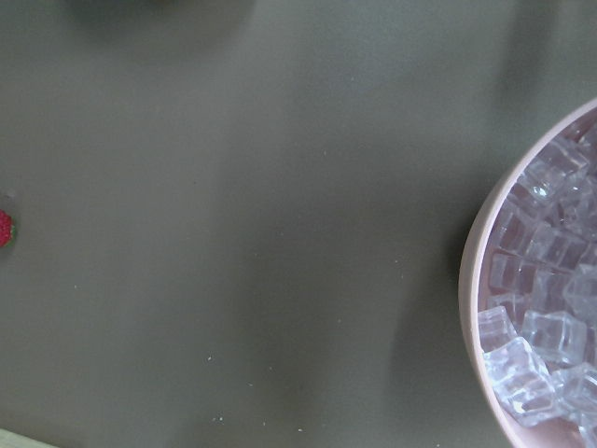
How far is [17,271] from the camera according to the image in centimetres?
28.7

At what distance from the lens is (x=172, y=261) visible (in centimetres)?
28.3

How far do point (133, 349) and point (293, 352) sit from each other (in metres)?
0.105

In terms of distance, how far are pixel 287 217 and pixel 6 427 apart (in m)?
0.234

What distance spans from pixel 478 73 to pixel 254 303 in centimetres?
20.6

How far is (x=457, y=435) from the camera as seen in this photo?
0.891 ft

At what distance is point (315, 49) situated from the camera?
0.281 m

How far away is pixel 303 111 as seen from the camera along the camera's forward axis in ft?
0.921

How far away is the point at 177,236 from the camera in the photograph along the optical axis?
283 millimetres

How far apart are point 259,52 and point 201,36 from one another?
0.041 meters

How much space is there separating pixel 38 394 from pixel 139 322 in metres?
0.083

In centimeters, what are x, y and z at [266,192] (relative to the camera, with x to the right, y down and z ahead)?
(-2.2, -1.9, 28.1)

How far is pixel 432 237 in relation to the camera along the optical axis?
0.902ft

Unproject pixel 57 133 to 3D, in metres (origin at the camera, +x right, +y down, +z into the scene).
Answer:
(-0.161, -0.060, 0.287)

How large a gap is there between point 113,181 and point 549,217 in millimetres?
263

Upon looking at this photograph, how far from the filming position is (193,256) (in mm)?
282

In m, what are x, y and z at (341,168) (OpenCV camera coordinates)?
(0.027, -0.035, 0.279)

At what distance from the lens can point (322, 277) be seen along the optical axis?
27.8 cm
